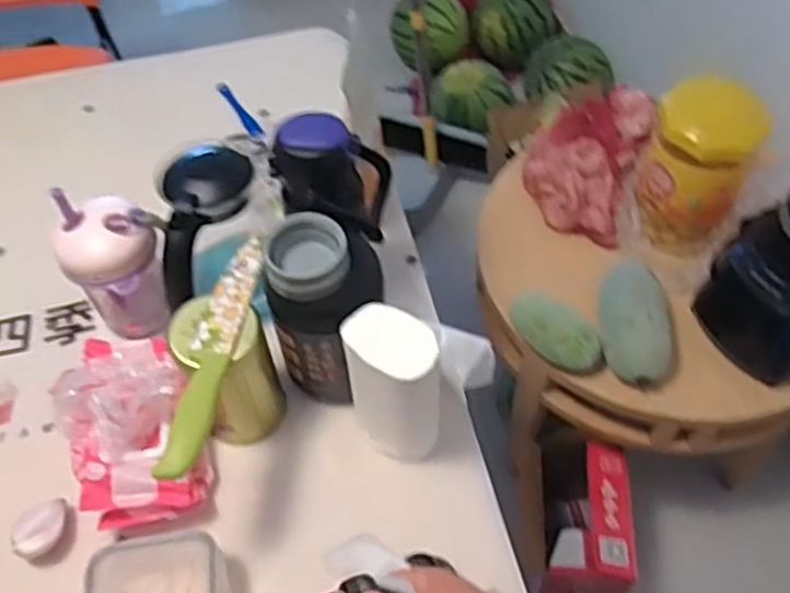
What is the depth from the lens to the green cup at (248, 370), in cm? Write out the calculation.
Edges: (202, 296), (251, 443)
True size across the view ~ 14.7 cm
Size in pixels = sqrt((251 - 202)**2 + (443 - 296)**2) = 155 px
Focal length ~ 780 px
Depth = focal length * true size / size in pixels = 780 * 14.7 / 155 = 74.0 cm
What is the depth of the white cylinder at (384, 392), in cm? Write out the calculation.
Edges: (382, 303), (413, 462)
True size across the view ~ 14.7 cm
Size in pixels = sqrt((413 - 382)**2 + (462 - 303)**2) = 162 px
Depth = focal length * true size / size in pixels = 780 * 14.7 / 162 = 70.8 cm
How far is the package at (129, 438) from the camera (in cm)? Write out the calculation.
Edges: (97, 338), (148, 524)
True size across the view ~ 18.3 cm
Size in pixels = sqrt((148 - 97)**2 + (524 - 338)**2) = 193 px
Depth = focal length * true size / size in pixels = 780 * 18.3 / 193 = 74.0 cm
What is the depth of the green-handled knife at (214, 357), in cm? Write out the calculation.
Edges: (253, 235), (176, 479)
True size across the view ~ 21.7 cm
Size in pixels = sqrt((253 - 176)**2 + (479 - 235)**2) = 256 px
Depth = focal length * true size / size in pixels = 780 * 21.7 / 256 = 66.1 cm
